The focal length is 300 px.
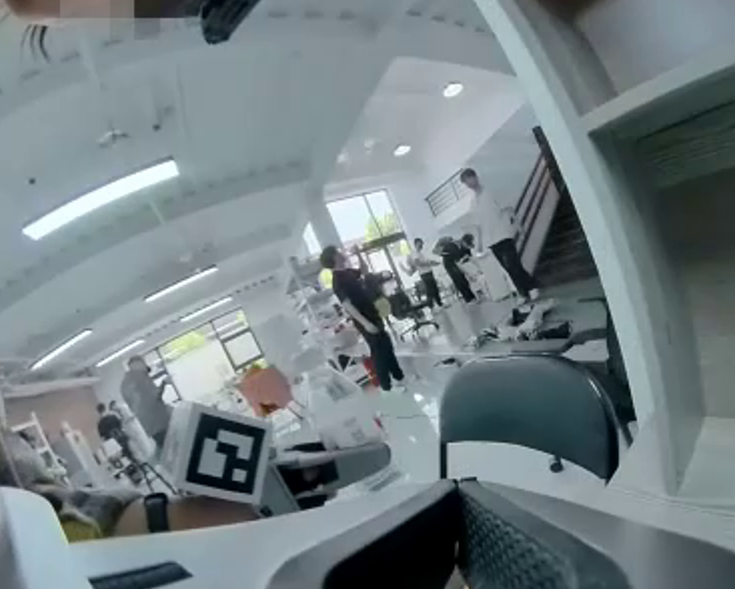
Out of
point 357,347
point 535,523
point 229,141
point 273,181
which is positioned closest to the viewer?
point 535,523

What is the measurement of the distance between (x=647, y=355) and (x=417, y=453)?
6.481ft

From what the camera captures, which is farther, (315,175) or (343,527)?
(315,175)

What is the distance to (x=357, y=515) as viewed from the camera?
0.076 m

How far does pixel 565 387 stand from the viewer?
1.291 ft

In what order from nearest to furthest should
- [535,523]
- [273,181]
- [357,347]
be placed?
[535,523] → [273,181] → [357,347]

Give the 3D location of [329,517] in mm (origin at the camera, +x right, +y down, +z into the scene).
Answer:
(-14, 62, 75)

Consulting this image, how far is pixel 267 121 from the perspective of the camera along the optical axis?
8.526ft

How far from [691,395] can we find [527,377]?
11.99 inches

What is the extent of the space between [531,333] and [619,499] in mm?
1932

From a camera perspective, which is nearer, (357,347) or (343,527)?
(343,527)

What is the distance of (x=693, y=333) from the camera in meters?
0.190

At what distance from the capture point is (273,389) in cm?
394.0

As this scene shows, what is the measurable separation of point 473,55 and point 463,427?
118.60 inches

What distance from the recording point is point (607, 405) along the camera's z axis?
0.327 meters

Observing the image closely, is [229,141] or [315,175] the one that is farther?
[315,175]

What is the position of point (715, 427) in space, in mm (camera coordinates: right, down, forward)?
(368, 142, 165)

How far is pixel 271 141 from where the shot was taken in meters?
2.940

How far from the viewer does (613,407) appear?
0.324m

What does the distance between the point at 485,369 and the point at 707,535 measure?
48.3cm

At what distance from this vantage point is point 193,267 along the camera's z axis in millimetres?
4173

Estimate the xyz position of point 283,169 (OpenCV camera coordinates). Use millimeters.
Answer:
(-999, -1419, 3499)

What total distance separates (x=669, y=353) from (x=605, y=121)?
18.5 centimetres
